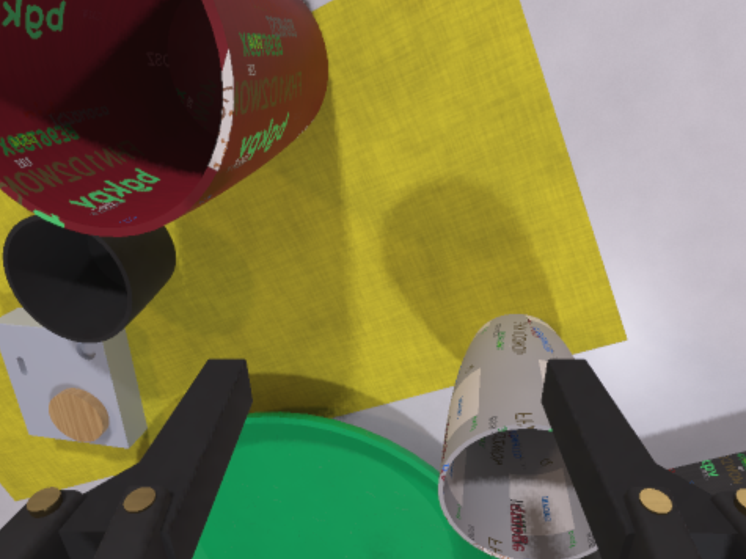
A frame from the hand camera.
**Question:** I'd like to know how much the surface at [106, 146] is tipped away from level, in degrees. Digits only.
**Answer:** 86

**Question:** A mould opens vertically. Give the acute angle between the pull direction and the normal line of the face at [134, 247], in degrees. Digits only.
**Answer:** 83

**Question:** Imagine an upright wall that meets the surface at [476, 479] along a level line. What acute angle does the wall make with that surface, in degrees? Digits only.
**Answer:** 2

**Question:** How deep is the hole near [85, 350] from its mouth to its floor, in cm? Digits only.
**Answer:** 0.4

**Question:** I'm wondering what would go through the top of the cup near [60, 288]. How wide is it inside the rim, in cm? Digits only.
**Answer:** 6.6

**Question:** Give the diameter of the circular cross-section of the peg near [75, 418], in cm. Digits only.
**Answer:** 3.8

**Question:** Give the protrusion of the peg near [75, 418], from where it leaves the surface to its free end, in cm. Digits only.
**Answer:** 0.6

